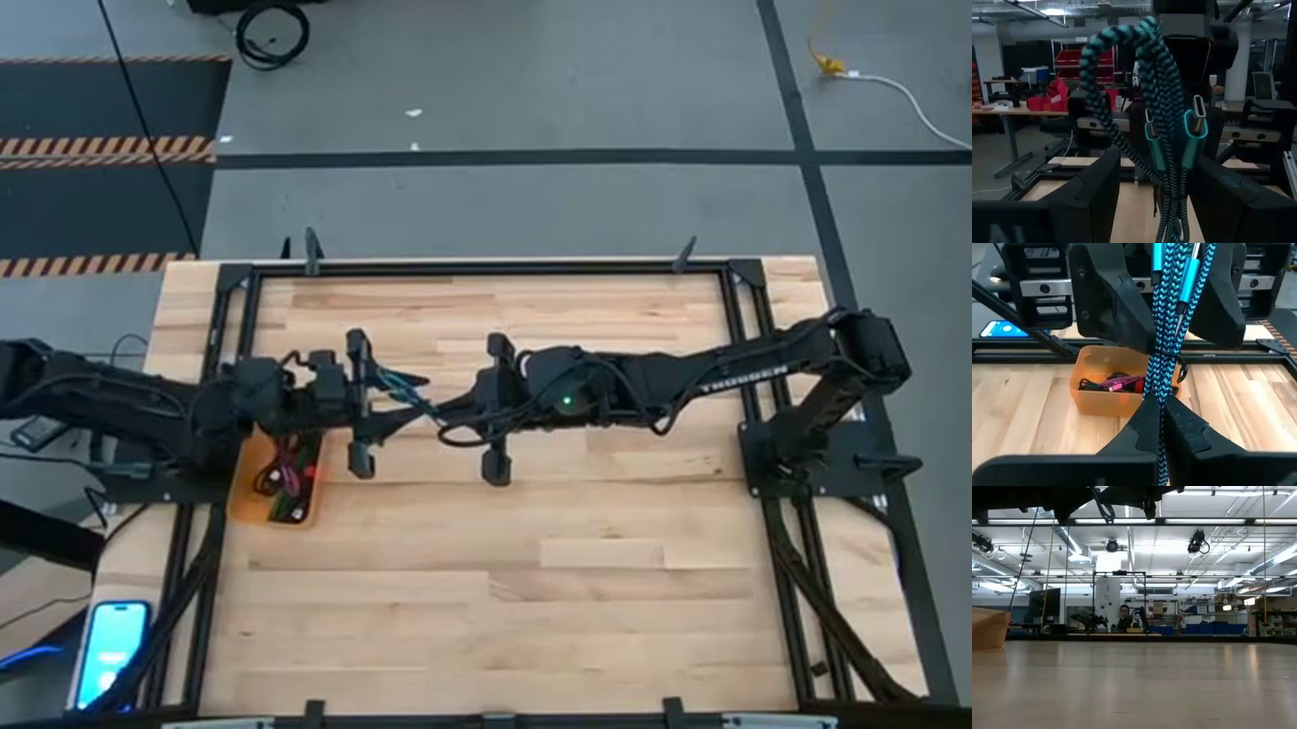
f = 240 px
The orange bin seen at x=1088, y=402: less than 20 centimetres from camera? Yes or no?

no

what depth is the plugs seen at x=1188, y=280 at
No need to be exact. Say it as you would aloud.

ten centimetres

farther from camera: the spot at pixel x=1175, y=256 or the spot at pixel x=1058, y=380?

the spot at pixel x=1058, y=380

What's the z-distance of the spot at pixel x=1082, y=464 from the camera? No need to be exact. Say it as you would aloud.

three centimetres

what is distance of the spot at pixel x=1019, y=347 to the camera
No need to be exact. Say it as you would aloud.

fifty-five centimetres

I want to know how far the spot at pixel x=1087, y=403 is from the camera. No need to be exact. Say it as you would aloud.

forty centimetres

hey which is further back, the spot at pixel x=1235, y=367 or the spot at pixel x=1133, y=318

the spot at pixel x=1235, y=367

